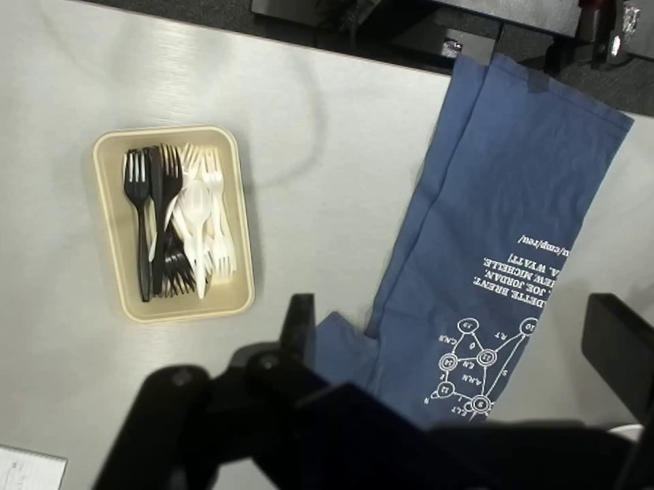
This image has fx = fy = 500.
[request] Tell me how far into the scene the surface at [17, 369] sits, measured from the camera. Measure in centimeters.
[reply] roughly 63.9cm
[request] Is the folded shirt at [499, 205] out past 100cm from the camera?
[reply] nope
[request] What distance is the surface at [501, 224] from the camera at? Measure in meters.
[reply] roughly 0.649m
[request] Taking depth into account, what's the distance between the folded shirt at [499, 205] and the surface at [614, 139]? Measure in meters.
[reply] roughly 0.172m
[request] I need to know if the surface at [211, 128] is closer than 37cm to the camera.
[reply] nope
